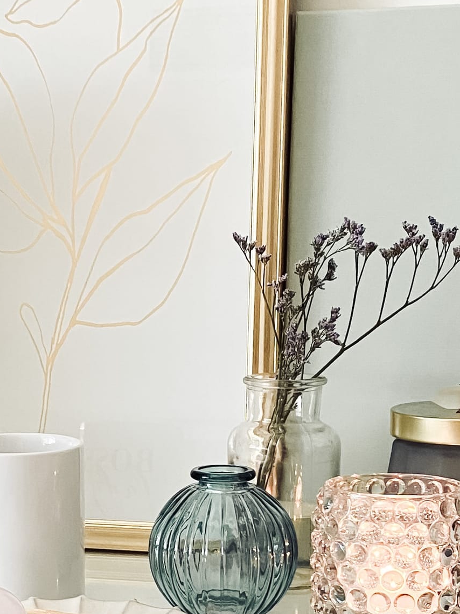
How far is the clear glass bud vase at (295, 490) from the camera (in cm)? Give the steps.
Edges: (295, 381), (295, 588)
Physical size: about 15.8 cm
Size in pixels = 588 - 381 = 207 px
Focal length: about 1340 px
Distance from the camera = focal length * physical size / size in pixels = 1340 * 15.8 / 207 = 102.3 cm
